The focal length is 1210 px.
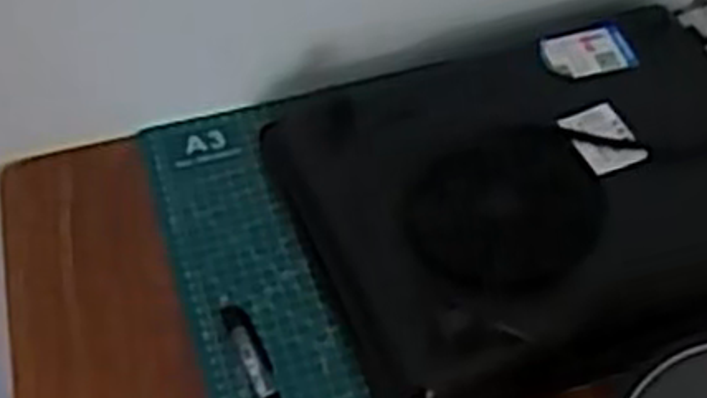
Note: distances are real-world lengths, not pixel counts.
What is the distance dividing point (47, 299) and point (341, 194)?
0.682ft

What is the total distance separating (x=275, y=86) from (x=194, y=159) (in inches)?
3.14

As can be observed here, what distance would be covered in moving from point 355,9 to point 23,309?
30.5cm

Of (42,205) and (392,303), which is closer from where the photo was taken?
(392,303)

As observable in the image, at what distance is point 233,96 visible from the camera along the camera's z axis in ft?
2.936

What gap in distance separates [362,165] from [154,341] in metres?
0.180

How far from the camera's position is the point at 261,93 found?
2.968ft

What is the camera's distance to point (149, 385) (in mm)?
777

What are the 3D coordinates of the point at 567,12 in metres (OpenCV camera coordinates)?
(0.166, -0.145, 0.926)

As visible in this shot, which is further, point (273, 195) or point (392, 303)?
point (273, 195)

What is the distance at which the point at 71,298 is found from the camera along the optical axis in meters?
0.816

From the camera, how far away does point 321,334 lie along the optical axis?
2.583 ft

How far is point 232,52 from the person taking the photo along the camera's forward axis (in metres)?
0.835

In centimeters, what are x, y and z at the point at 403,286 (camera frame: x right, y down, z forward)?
(3.2, 5.6, 77.1)

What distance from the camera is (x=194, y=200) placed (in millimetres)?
863

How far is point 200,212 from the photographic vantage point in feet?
2.801

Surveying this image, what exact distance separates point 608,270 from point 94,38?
0.370m

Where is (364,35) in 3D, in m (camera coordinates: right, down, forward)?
(0.008, -0.119, 0.876)

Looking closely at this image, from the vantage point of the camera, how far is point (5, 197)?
2.908 feet

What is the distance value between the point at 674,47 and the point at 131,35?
0.396 meters
